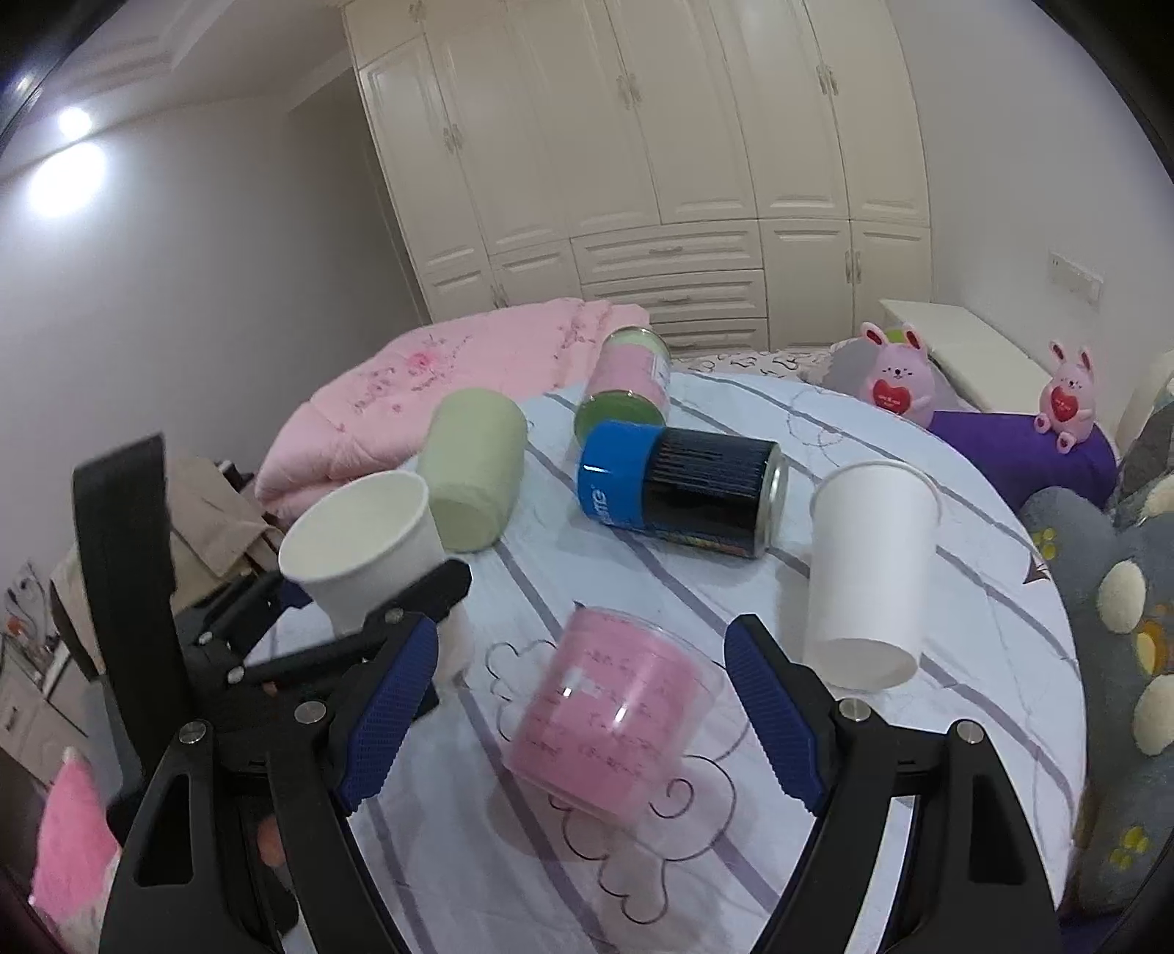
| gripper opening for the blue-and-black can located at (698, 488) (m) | 0.06 |
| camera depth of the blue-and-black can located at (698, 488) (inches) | 9 |
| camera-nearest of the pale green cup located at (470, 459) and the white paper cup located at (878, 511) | white paper cup |
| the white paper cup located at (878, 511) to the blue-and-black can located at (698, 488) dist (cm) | 9 |
